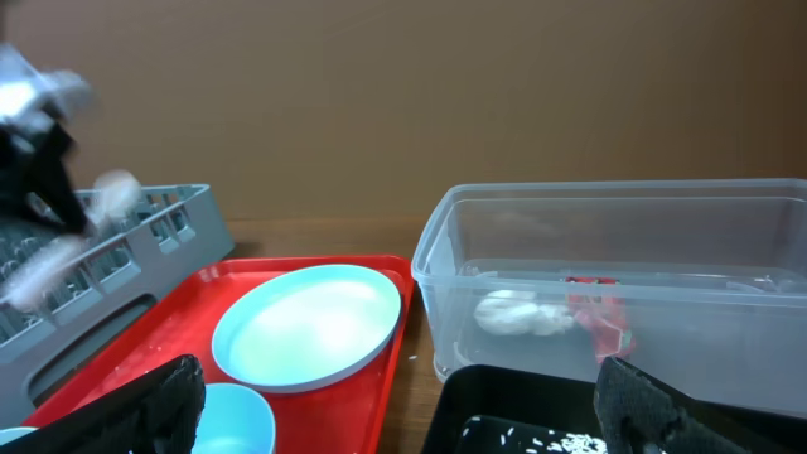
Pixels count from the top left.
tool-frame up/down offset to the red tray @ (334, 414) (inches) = 7.5 down
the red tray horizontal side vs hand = left
